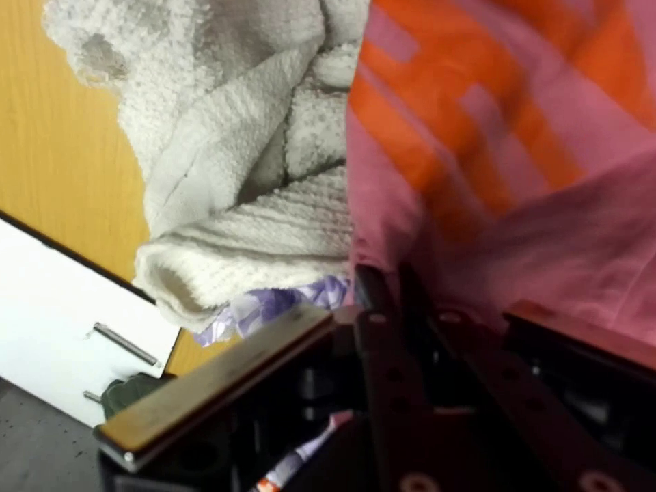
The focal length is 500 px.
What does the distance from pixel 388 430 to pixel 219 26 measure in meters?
0.14

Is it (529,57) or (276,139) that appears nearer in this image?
(529,57)

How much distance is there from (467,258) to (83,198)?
0.836 feet

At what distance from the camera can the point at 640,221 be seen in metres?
0.18

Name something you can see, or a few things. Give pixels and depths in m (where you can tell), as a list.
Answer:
- purple-patterned cloth (275,301)
- white towel (234,150): 0.173 m
- white board (50,308): 0.421 m

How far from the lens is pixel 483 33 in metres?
0.15

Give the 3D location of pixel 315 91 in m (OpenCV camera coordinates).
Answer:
(-0.005, -0.055, 0.178)

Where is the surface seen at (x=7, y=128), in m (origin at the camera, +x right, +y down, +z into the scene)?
(-0.197, -0.072, 0.299)

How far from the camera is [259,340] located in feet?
0.39

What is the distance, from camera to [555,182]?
0.17 metres

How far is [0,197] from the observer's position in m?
0.35

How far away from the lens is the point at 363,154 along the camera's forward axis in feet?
0.54

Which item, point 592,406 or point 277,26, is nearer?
point 592,406

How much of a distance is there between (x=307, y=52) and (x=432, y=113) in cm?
4.8

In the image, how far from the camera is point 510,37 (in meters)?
0.15

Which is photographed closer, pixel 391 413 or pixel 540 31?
pixel 391 413

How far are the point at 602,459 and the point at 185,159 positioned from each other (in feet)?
0.50

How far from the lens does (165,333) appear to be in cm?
38.4
